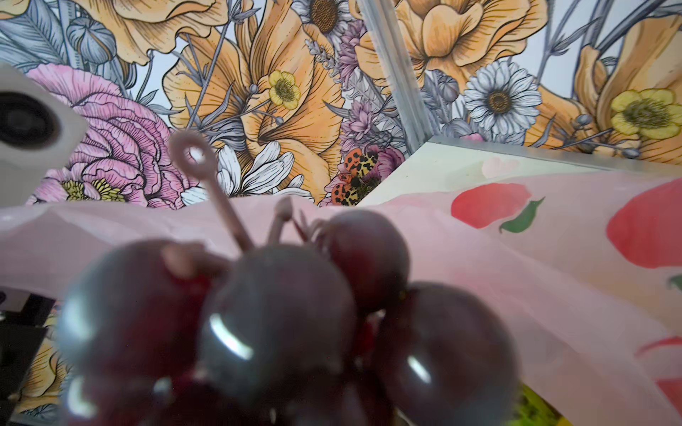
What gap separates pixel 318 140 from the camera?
509mm

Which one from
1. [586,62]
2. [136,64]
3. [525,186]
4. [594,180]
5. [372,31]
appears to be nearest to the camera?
[594,180]

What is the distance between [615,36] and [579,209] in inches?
9.54

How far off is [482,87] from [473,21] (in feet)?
0.305

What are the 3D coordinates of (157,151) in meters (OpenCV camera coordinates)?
(-0.300, -0.119, 0.407)

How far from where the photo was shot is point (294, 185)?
0.524 m

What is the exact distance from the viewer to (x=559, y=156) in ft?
1.156

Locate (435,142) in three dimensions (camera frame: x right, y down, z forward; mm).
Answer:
(234, -179, 549)

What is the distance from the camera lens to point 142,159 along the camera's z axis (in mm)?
403

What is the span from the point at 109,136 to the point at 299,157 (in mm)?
308

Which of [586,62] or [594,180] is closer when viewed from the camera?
[594,180]

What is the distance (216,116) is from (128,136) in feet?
0.447

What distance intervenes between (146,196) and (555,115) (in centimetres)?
65.9

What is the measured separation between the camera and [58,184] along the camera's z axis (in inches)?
14.67

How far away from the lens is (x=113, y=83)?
1.172 feet

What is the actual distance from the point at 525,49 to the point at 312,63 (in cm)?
33.2

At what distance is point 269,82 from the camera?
0.435m

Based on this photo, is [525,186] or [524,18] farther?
[524,18]

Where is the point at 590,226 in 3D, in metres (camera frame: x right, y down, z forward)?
(0.155, 0.000, 0.144)

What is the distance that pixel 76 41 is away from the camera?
1.078 feet

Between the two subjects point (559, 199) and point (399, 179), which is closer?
point (559, 199)

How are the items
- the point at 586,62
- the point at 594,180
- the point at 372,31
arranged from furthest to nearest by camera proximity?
1. the point at 372,31
2. the point at 586,62
3. the point at 594,180

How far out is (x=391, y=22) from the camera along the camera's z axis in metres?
0.457
